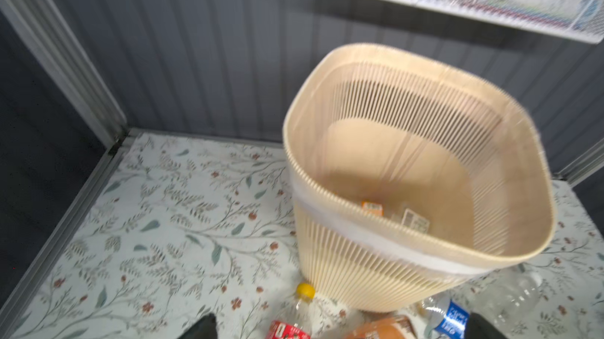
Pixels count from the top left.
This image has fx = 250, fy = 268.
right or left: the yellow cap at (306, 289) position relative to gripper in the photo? left
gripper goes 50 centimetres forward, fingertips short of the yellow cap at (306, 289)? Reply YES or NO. NO
